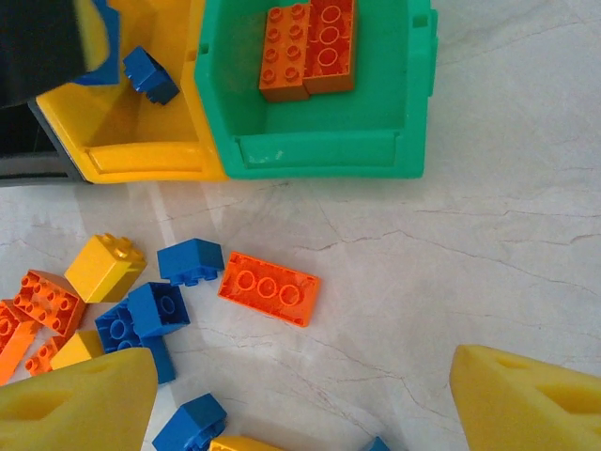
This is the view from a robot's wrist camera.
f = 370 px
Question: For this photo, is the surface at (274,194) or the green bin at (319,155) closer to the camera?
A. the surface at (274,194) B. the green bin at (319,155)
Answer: B

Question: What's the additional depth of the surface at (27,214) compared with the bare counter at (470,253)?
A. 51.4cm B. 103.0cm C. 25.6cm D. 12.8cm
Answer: D

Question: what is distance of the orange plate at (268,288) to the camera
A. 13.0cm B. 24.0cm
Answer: B

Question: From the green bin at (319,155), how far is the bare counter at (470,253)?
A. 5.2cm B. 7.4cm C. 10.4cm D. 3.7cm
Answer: C

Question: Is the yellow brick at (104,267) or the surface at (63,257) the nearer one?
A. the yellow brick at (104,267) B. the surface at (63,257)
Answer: A

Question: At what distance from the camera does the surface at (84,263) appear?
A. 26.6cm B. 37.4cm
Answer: A

